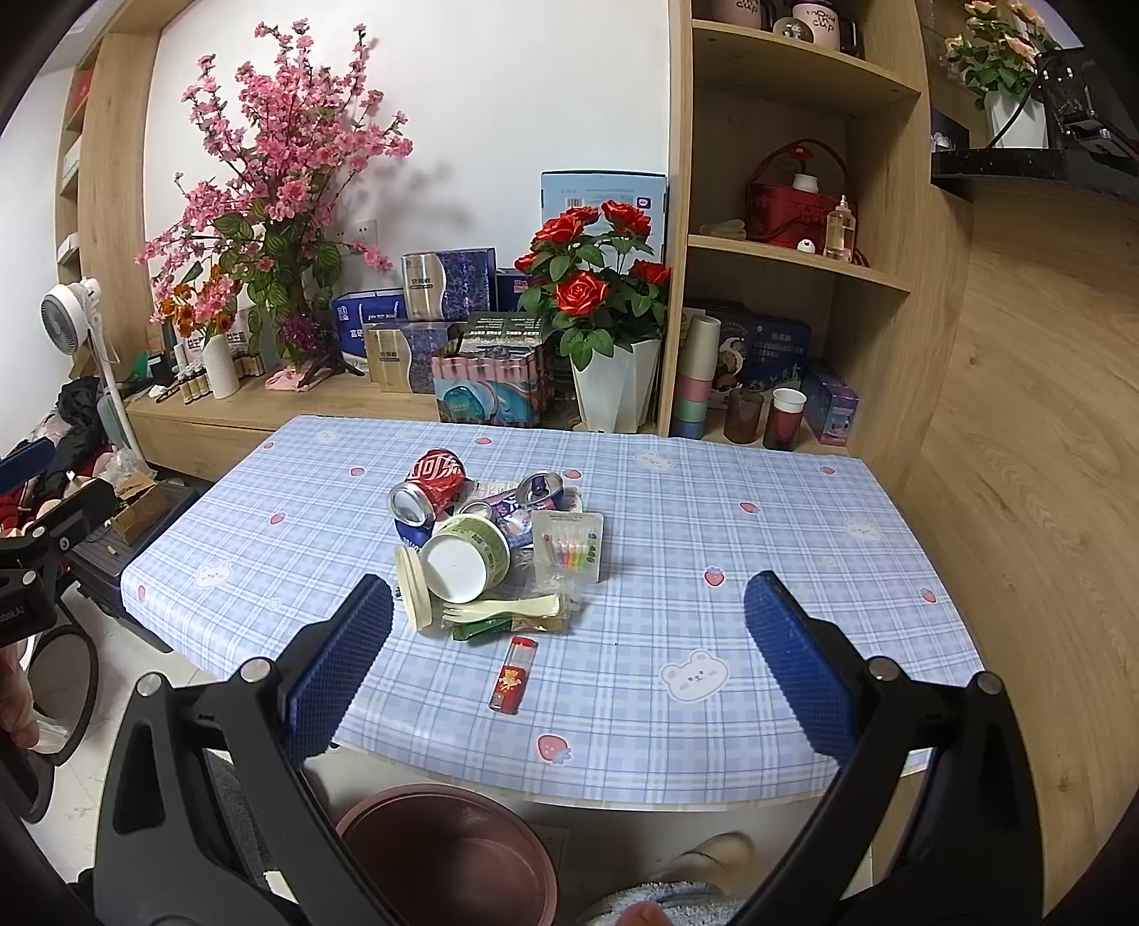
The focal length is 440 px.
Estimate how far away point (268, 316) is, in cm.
105.6
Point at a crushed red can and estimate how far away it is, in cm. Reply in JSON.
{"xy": [421, 503], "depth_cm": 46.9}
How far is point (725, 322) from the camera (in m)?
0.841
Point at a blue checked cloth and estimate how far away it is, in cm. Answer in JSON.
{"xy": [654, 705], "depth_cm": 35.0}
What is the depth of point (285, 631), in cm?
39.0
